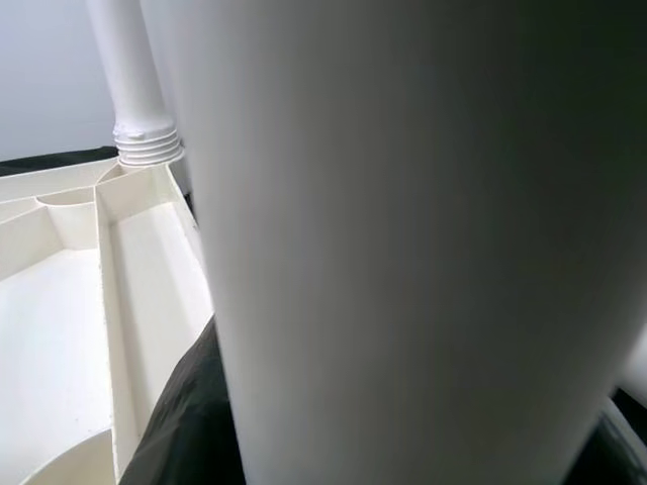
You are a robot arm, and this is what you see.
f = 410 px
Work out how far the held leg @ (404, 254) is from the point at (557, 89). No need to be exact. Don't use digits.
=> twenty-five millimetres
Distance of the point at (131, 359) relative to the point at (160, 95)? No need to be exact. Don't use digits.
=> three hundred two millimetres
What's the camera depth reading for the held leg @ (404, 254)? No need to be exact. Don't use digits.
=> fifty-two millimetres
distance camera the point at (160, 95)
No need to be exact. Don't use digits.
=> four hundred twenty-four millimetres
